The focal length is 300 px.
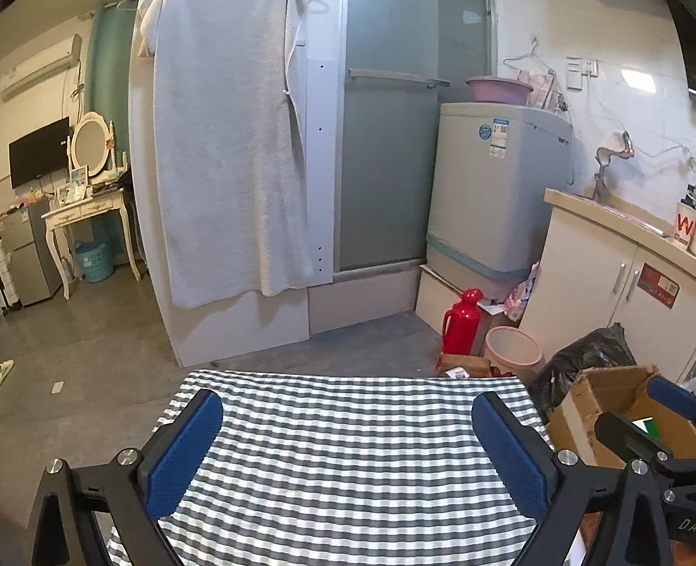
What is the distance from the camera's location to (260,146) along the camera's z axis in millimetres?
890

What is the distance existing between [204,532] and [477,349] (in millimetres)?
1170

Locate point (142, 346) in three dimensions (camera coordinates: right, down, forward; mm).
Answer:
(-1043, 300, 1261)

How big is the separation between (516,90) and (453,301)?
989mm

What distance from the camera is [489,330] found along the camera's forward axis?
1124 mm

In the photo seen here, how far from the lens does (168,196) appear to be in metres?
0.805

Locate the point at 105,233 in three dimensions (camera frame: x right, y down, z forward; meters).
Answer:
(-2.036, -0.462, 1.934)

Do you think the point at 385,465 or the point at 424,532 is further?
the point at 385,465

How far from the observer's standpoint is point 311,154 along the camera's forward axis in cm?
105.1

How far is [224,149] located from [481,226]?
946mm

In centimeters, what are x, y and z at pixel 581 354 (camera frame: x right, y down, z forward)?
(73.3, 20.7, 72.5)

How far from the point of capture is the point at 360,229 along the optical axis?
4.249 ft

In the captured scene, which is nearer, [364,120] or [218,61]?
[218,61]

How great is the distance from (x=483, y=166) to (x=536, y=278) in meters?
0.459

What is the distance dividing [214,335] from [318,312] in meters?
0.473

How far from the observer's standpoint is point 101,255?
1857 millimetres

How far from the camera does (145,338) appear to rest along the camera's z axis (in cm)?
131.4

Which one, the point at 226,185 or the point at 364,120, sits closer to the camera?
the point at 226,185

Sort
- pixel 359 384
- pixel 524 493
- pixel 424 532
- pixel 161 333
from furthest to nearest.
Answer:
pixel 161 333 > pixel 359 384 > pixel 424 532 > pixel 524 493

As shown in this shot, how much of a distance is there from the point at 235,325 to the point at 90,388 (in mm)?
820

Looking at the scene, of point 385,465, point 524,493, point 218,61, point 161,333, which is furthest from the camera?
point 161,333

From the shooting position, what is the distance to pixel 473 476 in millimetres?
300

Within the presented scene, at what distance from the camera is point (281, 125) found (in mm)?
884
